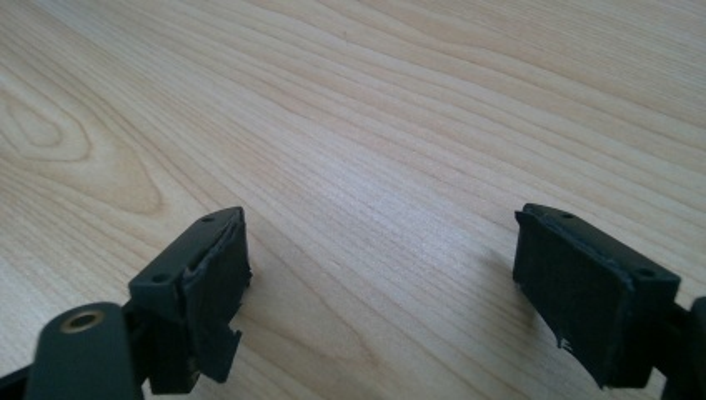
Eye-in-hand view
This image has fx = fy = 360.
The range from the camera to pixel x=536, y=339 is ten centimetres.
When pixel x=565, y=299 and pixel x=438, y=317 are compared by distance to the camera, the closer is pixel x=565, y=299.
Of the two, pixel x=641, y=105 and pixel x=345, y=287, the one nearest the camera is pixel x=345, y=287.
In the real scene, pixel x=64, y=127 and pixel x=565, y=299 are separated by seventeen centimetres, point to point.
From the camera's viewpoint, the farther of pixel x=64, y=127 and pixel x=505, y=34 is pixel x=505, y=34.
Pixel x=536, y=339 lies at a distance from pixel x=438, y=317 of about three centimetres.
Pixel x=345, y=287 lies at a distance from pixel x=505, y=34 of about thirteen centimetres.
